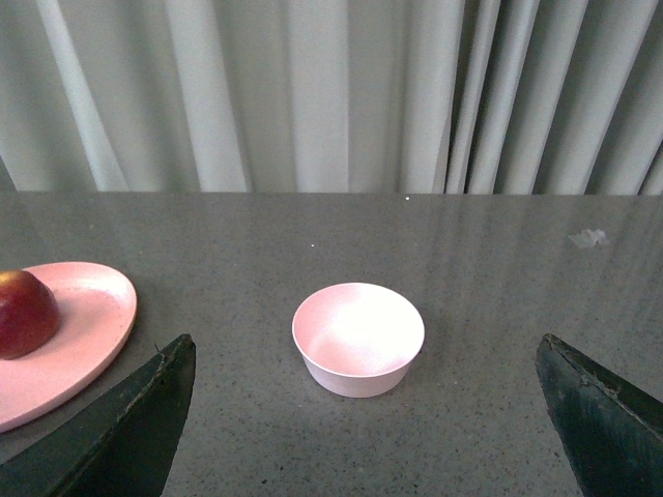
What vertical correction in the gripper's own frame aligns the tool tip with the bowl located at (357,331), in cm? Go 21.7 cm down.
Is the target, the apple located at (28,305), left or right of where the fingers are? Easy: left.
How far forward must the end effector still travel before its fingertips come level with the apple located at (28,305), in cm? The apple located at (28,305) is 23.4 cm ahead.
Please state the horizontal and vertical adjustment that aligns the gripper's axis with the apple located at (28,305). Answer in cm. You'd move 29.7 cm left and 16.8 cm down.
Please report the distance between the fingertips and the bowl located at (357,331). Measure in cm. Roughly 33.7 cm.
